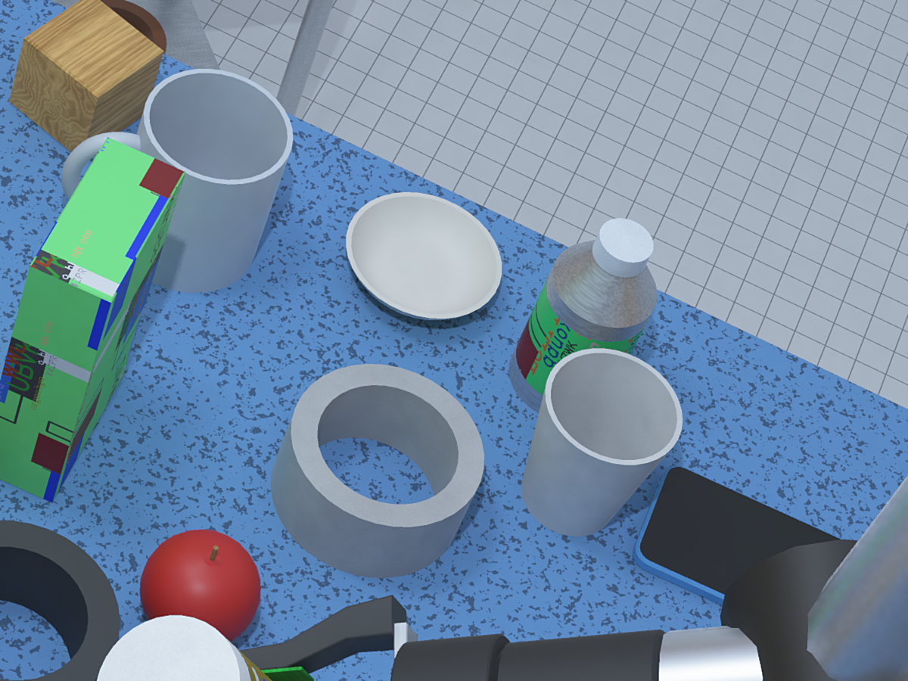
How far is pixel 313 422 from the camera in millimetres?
1618

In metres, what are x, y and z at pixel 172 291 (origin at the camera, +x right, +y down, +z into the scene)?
(-0.154, -0.027, 1.709)

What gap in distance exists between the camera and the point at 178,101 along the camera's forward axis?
1698 mm

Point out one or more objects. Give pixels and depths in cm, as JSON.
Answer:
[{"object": "block", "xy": [85, 73], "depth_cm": 171.4}]

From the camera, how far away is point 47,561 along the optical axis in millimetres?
1526

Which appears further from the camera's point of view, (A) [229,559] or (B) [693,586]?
(B) [693,586]

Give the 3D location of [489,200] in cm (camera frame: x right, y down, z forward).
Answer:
(3.5, -13.7, 303.6)

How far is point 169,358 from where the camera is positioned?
1680 mm

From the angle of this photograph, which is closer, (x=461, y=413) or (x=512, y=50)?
(x=461, y=413)

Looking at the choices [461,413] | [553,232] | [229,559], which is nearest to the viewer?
[229,559]

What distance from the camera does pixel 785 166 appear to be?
3.173m

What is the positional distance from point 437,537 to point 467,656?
0.335 m

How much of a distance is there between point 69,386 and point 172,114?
0.757ft

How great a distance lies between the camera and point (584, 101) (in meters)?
3.153

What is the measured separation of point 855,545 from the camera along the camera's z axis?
4.057 ft

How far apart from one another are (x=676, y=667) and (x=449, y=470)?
40.2cm

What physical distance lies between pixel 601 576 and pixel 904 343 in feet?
4.759

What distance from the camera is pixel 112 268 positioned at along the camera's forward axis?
1.486 meters
